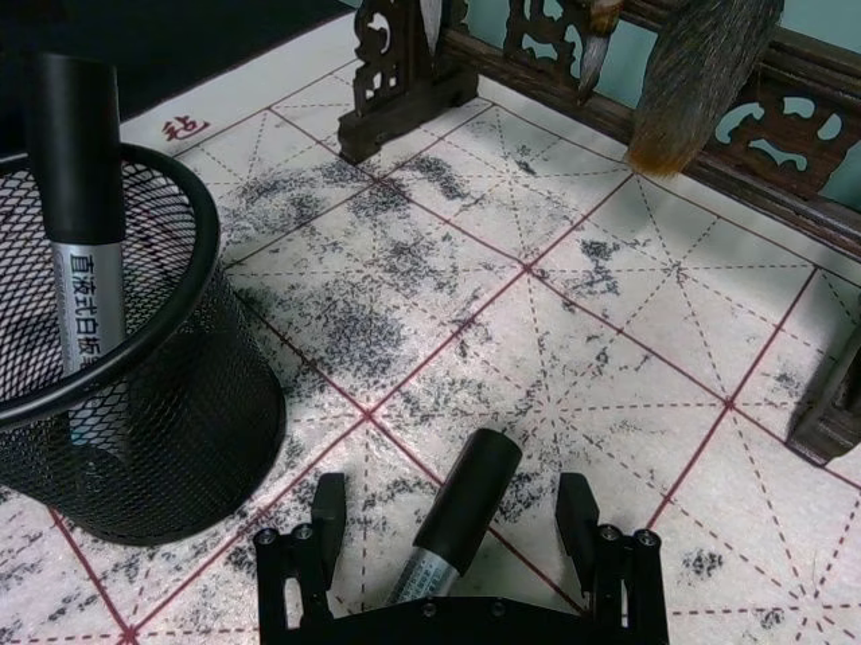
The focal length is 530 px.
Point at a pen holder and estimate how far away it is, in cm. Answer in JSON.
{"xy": [183, 403], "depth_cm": 13.3}
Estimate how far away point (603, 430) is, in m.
0.20
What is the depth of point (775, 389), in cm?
20.9
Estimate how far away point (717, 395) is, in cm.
20.7
